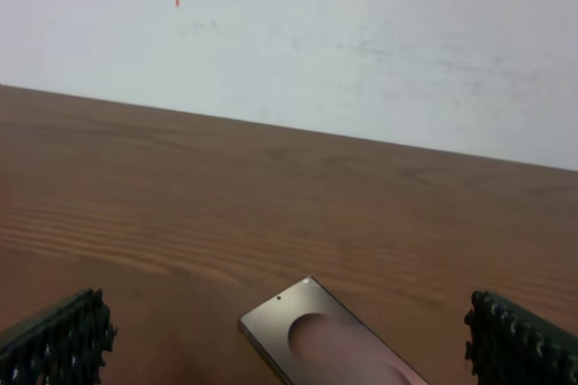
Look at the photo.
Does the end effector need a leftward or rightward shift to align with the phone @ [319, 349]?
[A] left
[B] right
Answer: [B]
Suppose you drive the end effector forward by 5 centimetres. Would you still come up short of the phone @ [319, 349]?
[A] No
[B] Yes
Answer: [B]
